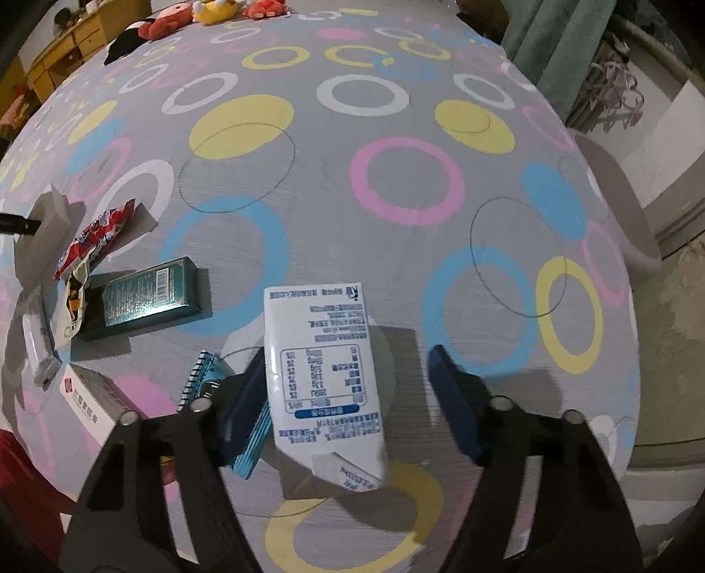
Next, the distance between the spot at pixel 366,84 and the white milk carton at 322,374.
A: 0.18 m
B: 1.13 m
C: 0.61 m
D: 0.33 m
D

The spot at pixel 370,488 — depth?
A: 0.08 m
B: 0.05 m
A

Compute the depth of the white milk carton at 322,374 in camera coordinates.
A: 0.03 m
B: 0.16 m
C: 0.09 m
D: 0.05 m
C

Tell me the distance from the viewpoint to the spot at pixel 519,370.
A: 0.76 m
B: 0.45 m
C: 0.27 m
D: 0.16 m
D

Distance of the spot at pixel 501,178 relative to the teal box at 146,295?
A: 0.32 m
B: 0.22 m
A

